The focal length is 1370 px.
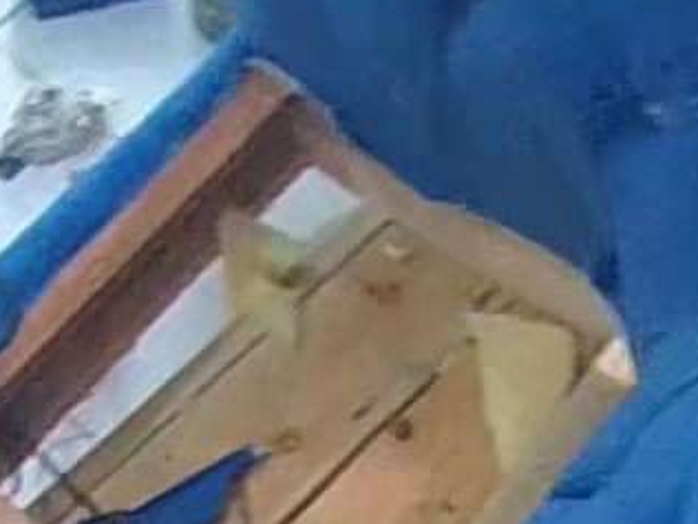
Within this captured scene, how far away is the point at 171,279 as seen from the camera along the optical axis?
49.67 inches

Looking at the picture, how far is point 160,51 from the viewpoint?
1645 mm

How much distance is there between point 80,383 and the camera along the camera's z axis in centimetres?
121.4

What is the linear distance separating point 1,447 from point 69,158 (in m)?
0.503

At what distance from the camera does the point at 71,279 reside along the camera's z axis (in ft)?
3.903

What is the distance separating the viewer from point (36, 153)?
1558 millimetres

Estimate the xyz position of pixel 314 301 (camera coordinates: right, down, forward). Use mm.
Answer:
(-33, 38, 1299)

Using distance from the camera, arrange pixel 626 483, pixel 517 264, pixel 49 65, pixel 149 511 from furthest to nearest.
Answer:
pixel 49 65
pixel 517 264
pixel 149 511
pixel 626 483

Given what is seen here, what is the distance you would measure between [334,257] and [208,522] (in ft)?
0.945

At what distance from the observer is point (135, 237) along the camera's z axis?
1.236 metres

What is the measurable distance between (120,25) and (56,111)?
13.8 centimetres

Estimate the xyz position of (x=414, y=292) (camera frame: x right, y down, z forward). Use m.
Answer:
(0.061, 0.030, 1.300)

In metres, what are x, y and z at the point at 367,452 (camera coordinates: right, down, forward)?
(0.017, 0.172, 1.234)

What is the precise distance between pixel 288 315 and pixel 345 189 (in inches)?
5.23

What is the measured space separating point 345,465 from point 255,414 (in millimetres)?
95

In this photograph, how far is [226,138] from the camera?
1.273m

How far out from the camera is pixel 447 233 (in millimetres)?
1312

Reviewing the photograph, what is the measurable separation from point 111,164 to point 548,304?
1.390 ft

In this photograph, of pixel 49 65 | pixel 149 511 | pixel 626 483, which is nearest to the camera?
pixel 626 483

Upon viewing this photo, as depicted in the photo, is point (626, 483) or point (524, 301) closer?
point (626, 483)

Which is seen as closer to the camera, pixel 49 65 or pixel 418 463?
pixel 418 463

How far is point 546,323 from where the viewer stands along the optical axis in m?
1.284
